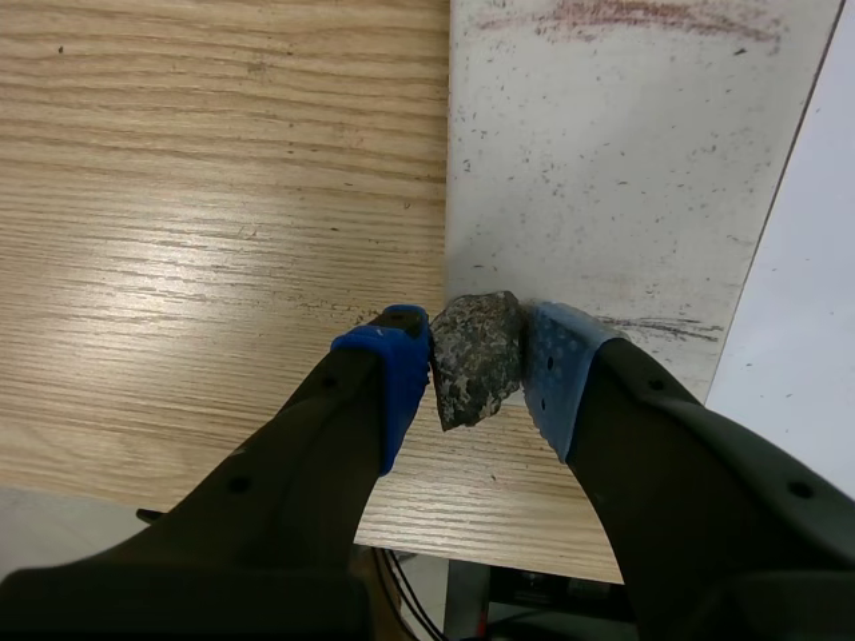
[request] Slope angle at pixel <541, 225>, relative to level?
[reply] 1°
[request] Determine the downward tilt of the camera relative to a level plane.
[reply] 60°
